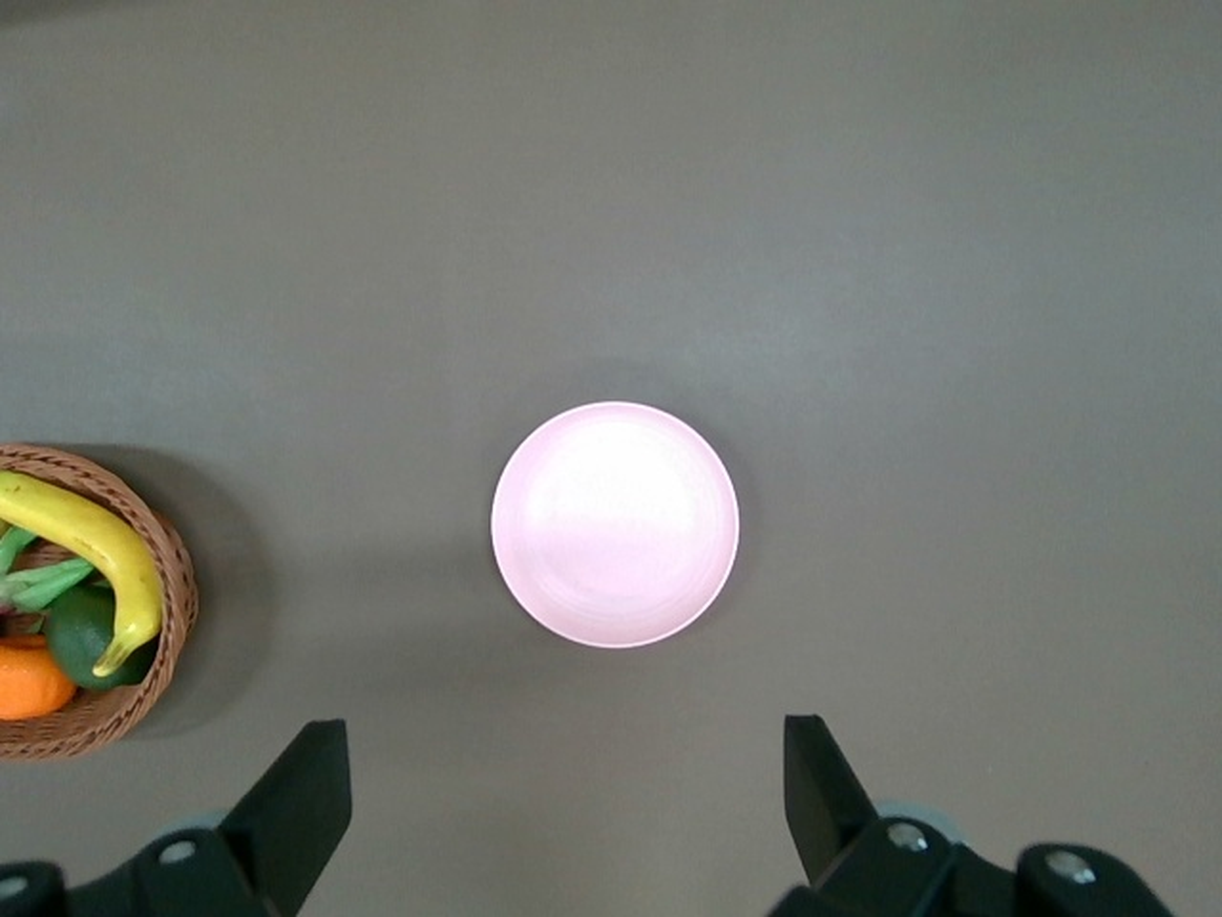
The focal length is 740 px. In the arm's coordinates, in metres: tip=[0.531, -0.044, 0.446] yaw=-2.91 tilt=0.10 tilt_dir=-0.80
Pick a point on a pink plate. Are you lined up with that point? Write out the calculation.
Pink plate: at (613, 507)
Where the gripper would land: (625, 517)
Error right in the image: about -0.009 m
Error up in the image: about 0.009 m
Image right, in the arm's axes = (cos(yaw), sin(yaw)) = (cos(-2.91), sin(-2.91)) = (-0.973, -0.230)
Image up, in the arm's axes = (-sin(yaw), cos(yaw)) = (0.230, -0.973)
Move = error right * image right + error up * image up = -0.009 * (-0.973, -0.230) + 0.009 * (0.230, -0.973) = (0.011, -0.007) m
Target = tip + move = (0.531, -0.044) + (0.011, -0.007) = (0.542, -0.051) m
Length of the move = sqrt(0.011^2 + (-0.007)^2) = 0.013 m
Lined up (within 0.02 m)? 0.013 < 0.02, so yes
